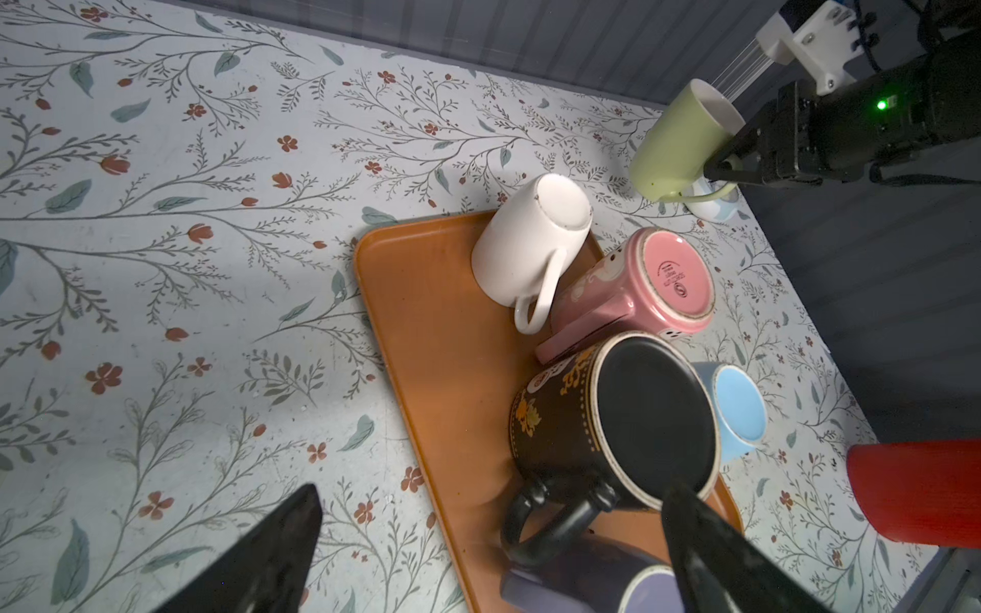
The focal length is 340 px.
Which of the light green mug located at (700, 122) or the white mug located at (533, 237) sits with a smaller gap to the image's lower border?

the white mug

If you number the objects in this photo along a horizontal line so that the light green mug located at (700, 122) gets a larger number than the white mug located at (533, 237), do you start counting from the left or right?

left

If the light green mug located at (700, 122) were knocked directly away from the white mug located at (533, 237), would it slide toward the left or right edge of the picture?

right

